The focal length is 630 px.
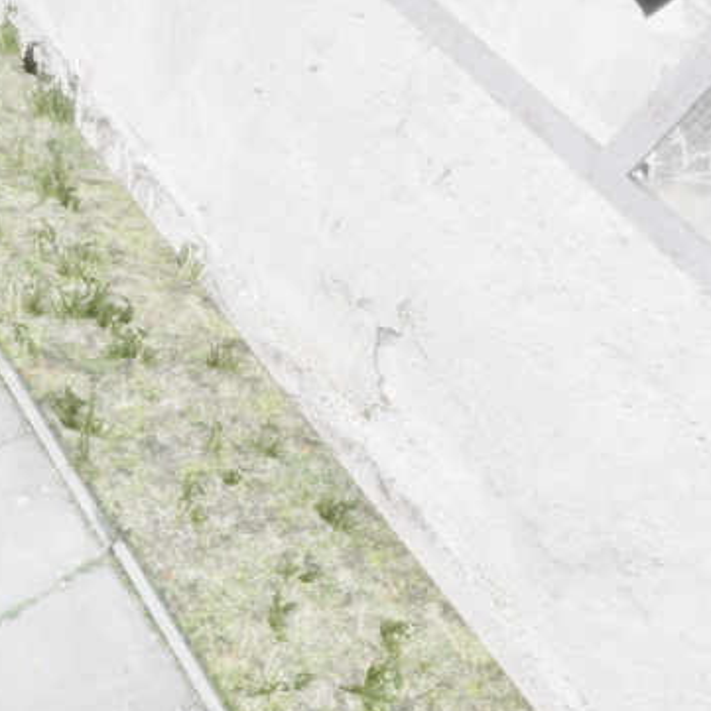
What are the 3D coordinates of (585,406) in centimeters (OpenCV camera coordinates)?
(108, 26, 322)

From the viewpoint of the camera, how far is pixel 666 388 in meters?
2.93

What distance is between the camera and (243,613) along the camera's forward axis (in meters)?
3.84

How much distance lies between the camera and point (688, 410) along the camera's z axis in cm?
290

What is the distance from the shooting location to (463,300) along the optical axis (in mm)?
3475

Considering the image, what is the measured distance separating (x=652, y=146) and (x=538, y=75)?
26.7 feet

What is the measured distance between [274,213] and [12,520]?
2.58 meters

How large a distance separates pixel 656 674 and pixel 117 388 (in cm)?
371

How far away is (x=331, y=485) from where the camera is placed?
4.24 metres

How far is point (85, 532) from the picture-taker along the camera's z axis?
3.70m

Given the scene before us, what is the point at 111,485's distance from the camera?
394cm

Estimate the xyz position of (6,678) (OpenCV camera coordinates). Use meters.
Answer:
(-1.89, 1.76, 3.10)

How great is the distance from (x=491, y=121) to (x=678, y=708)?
10.4 feet

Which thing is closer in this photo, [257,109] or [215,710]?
[215,710]

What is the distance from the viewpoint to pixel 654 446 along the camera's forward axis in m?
3.06

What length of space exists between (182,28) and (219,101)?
21.4 inches

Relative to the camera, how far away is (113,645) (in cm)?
341

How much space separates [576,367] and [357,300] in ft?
4.57

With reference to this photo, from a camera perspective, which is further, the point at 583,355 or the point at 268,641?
the point at 268,641

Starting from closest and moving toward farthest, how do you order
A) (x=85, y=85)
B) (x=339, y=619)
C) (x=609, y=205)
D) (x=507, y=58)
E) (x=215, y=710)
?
(x=609, y=205) < (x=507, y=58) < (x=215, y=710) < (x=339, y=619) < (x=85, y=85)

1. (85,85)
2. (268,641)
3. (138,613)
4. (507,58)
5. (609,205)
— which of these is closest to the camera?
(609,205)

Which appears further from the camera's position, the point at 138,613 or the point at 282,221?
the point at 282,221

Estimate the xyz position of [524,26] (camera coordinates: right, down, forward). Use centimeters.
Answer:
(259, -521, 1088)
